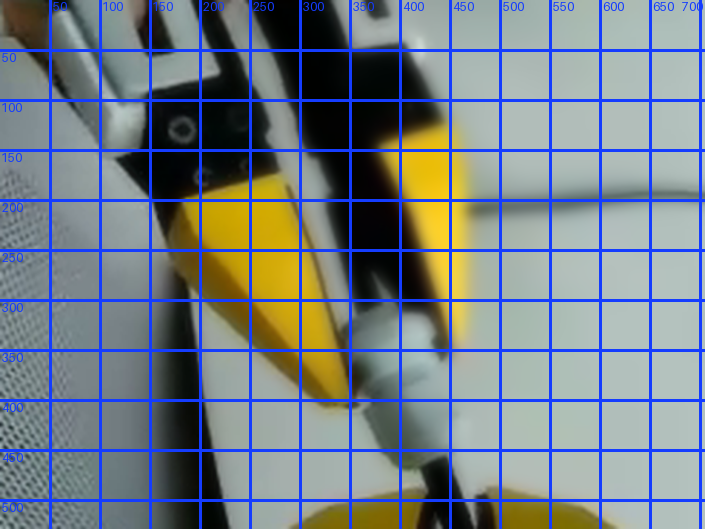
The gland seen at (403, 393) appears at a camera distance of 11 cm.
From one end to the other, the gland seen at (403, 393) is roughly 3 cm.
